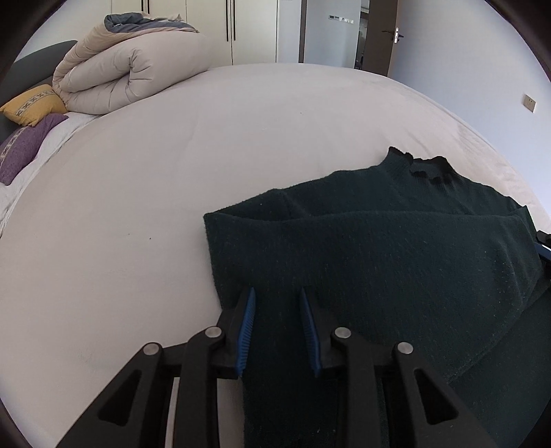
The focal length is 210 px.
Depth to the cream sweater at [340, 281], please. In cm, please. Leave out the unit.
not visible
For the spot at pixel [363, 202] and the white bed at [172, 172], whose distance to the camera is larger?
white bed at [172, 172]
